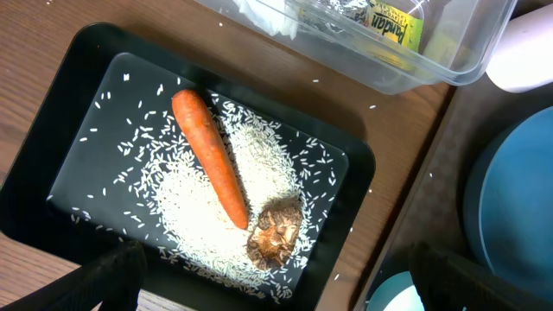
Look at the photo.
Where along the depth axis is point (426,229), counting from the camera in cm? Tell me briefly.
Close to 28.9 centimeters.
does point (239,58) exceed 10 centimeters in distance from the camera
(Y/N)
Y
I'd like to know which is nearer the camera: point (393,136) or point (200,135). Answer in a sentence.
The closer one is point (200,135).
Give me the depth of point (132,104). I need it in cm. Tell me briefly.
Estimated at 26.2 centimeters.
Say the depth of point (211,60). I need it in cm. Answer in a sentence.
Its depth is about 27.1 centimeters.
